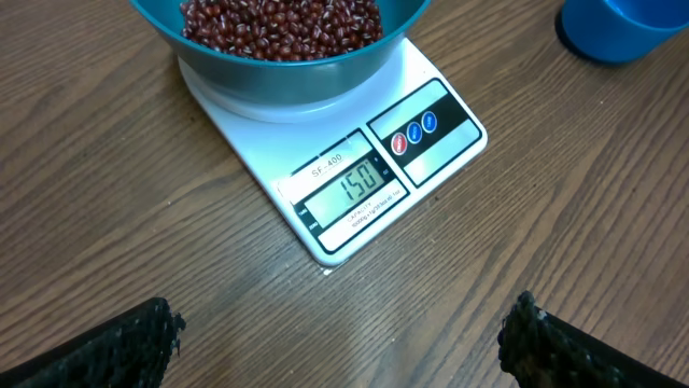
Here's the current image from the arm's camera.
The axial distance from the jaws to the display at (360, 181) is 13.6 centimeters.
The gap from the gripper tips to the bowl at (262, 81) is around 11.8 centimeters.
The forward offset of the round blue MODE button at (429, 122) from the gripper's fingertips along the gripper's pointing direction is 17.1 centimeters.
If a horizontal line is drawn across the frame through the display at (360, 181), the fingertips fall below it.
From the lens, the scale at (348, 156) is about 22.8 centimeters away.
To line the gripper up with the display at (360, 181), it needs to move 0.9 centimeters to the right.
